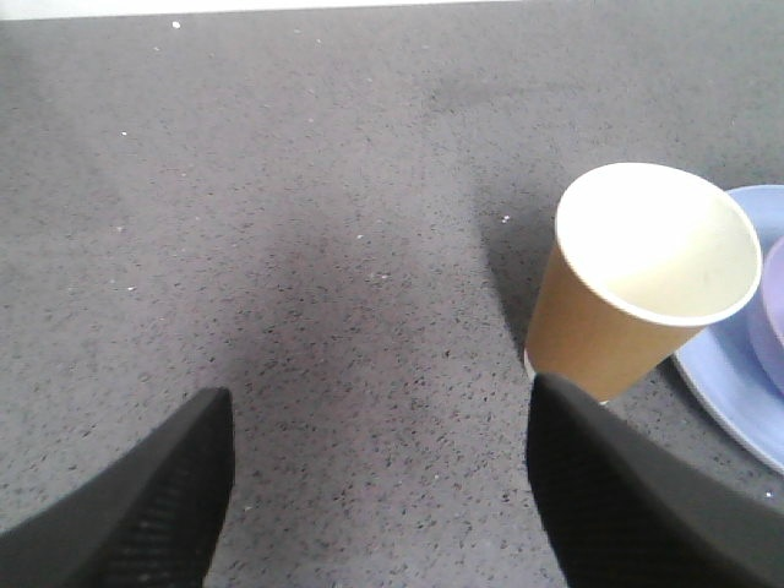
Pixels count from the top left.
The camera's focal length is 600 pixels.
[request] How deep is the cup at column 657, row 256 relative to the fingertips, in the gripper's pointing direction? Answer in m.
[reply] The remaining forward travel before the fingers are even with the cup at column 657, row 256 is 0.187 meters.
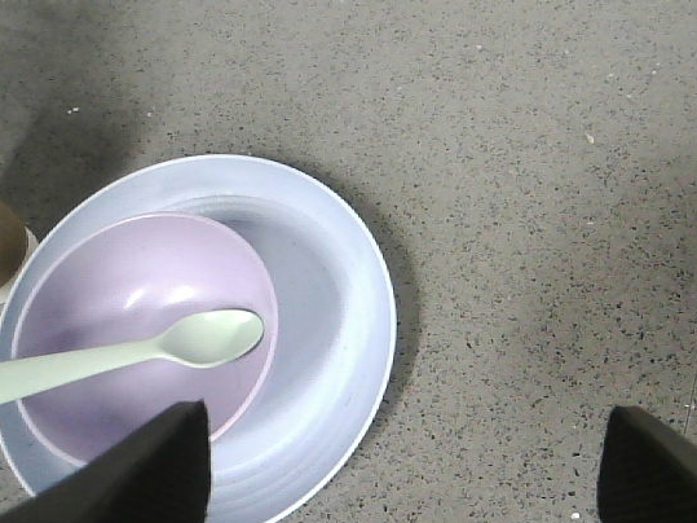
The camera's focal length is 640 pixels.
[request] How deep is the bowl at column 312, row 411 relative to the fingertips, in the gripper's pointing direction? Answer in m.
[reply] The remaining forward travel before the fingers are even with the bowl at column 312, row 411 is 0.204 meters.
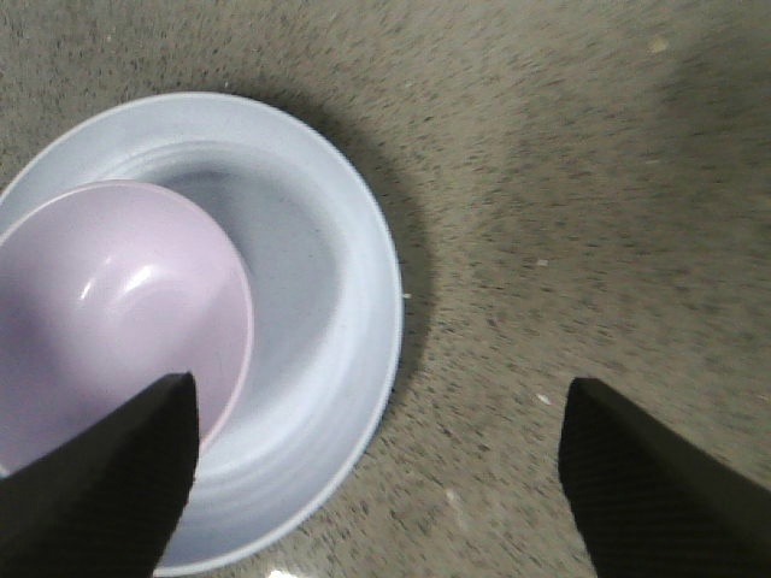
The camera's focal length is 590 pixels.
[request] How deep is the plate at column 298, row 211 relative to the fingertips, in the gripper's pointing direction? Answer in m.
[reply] The remaining forward travel before the fingers are even with the plate at column 298, row 211 is 0.192 meters.
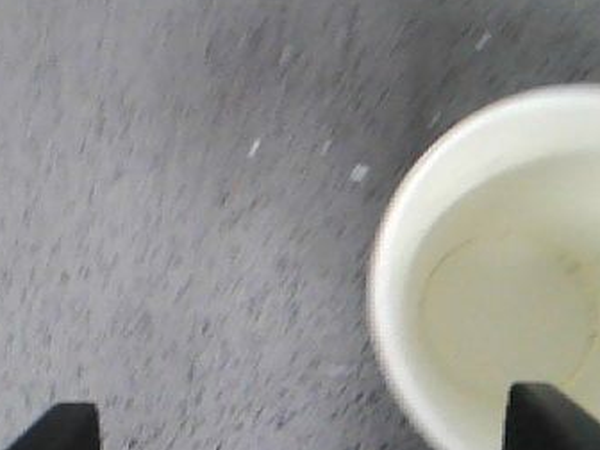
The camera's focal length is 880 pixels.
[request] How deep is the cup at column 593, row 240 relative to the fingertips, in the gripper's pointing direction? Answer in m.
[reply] The remaining forward travel before the fingers are even with the cup at column 593, row 240 is 0.152 meters.
